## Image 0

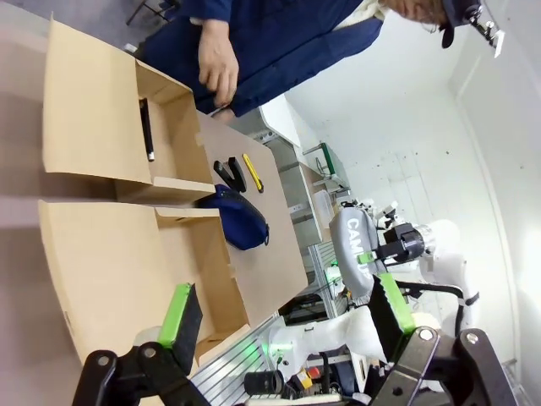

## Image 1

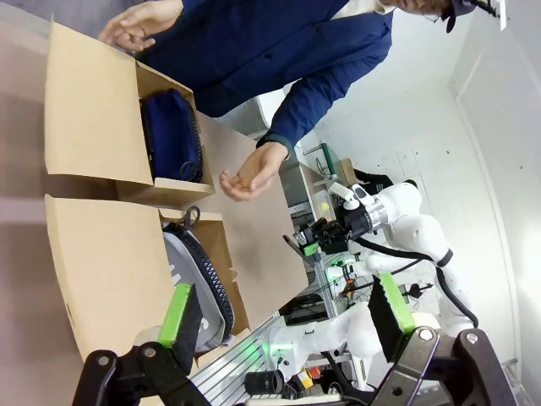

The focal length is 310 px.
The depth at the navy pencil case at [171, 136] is 55.5cm.
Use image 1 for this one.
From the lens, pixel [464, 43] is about 250.0cm away.
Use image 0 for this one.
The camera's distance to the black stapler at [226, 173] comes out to 85.4cm.
